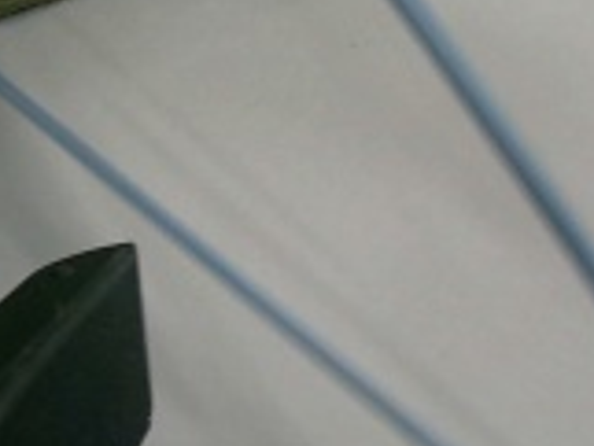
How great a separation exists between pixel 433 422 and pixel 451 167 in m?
0.101

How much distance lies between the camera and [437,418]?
247 mm

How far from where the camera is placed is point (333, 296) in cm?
27.6

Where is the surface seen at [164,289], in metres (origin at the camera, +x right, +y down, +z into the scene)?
(-0.045, 0.023, 0.285)

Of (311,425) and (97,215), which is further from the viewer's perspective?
(97,215)

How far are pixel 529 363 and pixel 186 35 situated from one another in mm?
202

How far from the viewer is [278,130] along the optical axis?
1.048 feet

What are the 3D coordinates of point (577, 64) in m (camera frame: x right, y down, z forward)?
(0.117, -0.066, 0.325)

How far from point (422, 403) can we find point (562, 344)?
0.051 metres

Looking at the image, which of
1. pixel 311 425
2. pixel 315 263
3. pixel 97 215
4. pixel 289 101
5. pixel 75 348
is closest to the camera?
pixel 75 348

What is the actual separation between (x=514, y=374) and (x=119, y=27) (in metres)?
0.225

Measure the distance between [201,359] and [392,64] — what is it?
0.485 feet

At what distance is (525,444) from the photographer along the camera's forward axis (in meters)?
0.239

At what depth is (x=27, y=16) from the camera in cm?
36.8

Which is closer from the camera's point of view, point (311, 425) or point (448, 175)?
point (311, 425)

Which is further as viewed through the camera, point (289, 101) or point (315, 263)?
point (289, 101)

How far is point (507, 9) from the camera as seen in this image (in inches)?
13.66

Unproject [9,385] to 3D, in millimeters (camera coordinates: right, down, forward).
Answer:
(-24, 14, 71)

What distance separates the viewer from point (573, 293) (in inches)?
10.48

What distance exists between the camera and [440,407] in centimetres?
24.9

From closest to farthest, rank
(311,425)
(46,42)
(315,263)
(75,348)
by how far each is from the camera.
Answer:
(75,348) < (311,425) < (315,263) < (46,42)

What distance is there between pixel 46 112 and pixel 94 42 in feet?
0.136

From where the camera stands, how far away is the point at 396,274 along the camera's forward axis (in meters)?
0.278
